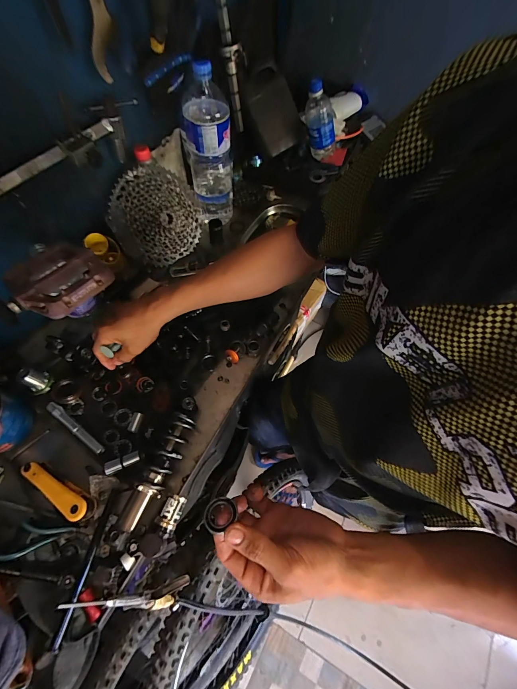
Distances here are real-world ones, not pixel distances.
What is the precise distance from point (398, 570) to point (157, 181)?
73.8 cm

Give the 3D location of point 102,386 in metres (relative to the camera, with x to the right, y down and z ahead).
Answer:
(-0.290, 0.079, 0.563)

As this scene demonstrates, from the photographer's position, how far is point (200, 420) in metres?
0.547

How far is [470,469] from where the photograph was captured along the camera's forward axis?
0.229 metres

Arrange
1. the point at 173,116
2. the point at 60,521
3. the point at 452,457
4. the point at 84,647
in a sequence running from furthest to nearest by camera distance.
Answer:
1. the point at 173,116
2. the point at 60,521
3. the point at 84,647
4. the point at 452,457

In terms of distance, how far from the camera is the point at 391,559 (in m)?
0.299

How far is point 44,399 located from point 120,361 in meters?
0.170

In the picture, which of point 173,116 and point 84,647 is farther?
point 173,116

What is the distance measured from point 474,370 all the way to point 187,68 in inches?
28.75

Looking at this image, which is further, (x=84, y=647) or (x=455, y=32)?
(x=455, y=32)

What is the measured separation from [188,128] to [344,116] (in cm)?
53.2

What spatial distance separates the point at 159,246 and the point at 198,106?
0.280 meters

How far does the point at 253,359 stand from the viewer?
597 mm

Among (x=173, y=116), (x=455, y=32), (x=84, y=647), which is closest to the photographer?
(x=84, y=647)

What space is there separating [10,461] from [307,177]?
0.885 m

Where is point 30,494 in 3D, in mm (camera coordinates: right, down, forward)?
(-367, 242, 486)

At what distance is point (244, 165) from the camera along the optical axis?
81.3 centimetres

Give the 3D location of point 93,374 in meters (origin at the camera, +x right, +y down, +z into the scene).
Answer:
(-0.307, 0.057, 0.563)

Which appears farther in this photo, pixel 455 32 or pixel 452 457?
pixel 455 32

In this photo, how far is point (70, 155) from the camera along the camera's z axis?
1.578 feet

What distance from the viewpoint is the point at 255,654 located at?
3.212ft

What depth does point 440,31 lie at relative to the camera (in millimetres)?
813

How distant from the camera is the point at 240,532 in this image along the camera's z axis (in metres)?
0.268
